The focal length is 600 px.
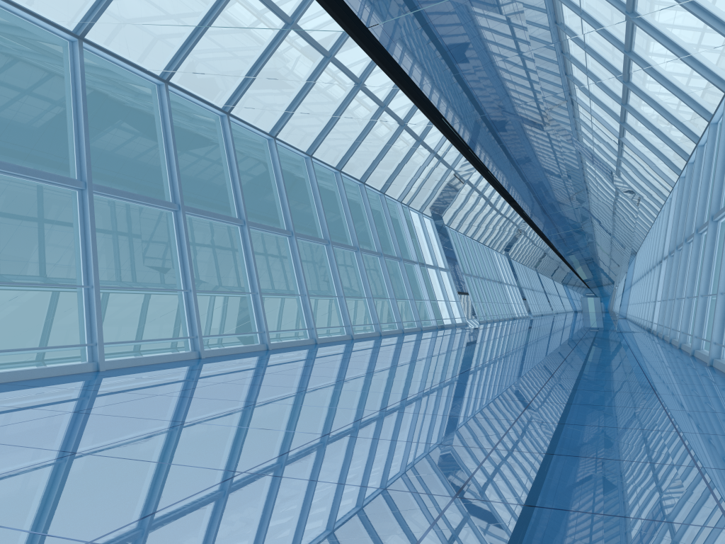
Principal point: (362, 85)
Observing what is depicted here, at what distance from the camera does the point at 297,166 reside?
40.3 m

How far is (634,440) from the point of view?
3.56 m

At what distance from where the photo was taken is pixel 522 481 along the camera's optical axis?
2.72 metres

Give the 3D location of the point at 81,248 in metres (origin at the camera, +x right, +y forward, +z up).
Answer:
(-3.56, 7.60, -2.08)

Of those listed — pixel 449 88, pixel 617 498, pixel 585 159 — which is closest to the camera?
pixel 617 498

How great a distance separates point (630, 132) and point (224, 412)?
10462 mm

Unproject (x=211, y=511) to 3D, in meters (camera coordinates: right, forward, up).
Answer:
(-0.58, 2.29, -1.63)

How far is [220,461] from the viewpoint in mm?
3017

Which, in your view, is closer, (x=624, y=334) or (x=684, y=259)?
(x=684, y=259)

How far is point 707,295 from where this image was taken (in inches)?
379

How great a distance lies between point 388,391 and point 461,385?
879mm

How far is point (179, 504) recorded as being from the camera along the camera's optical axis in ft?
7.75

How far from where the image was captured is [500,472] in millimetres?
2865

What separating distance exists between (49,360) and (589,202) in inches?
1640

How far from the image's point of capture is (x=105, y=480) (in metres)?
2.68

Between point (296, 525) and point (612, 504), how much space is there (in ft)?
4.16

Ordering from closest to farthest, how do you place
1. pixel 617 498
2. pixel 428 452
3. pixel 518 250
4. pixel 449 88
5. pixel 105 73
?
pixel 617 498 → pixel 428 452 → pixel 449 88 → pixel 518 250 → pixel 105 73

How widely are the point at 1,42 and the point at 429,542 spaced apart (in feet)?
200

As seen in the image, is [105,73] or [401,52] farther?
[105,73]

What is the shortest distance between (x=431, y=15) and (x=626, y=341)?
11638 millimetres

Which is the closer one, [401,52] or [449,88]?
[401,52]

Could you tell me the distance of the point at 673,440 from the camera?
3.56 m

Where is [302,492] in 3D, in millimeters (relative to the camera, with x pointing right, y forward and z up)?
(-252, 2526, -1716)
